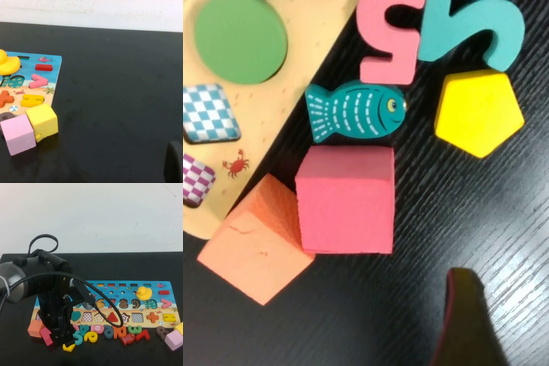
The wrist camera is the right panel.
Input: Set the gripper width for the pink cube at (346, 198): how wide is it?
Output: 0.037 m
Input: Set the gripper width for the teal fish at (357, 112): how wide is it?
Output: 0.023 m
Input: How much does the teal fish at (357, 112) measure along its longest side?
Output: 0.039 m
